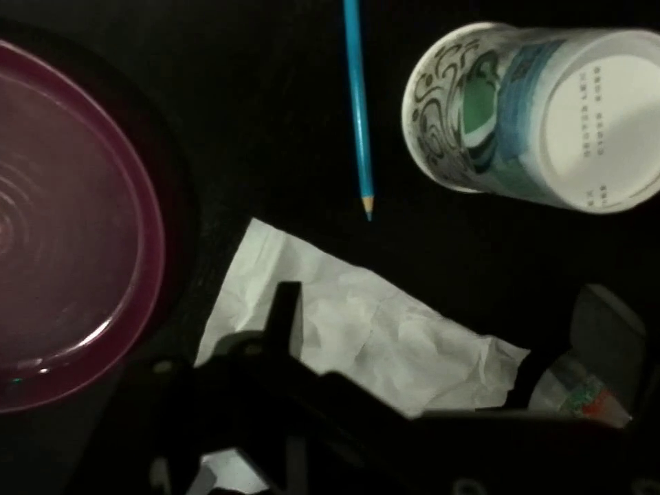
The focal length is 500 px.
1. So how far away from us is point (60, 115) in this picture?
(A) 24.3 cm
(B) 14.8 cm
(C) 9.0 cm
A
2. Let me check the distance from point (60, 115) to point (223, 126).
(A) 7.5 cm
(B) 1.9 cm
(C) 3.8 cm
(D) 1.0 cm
A
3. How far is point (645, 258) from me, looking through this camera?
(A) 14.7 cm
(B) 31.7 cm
B
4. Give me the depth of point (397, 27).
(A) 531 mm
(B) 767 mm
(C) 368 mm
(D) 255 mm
D
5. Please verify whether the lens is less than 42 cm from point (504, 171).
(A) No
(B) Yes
B
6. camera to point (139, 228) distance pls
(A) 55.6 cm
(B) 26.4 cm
B
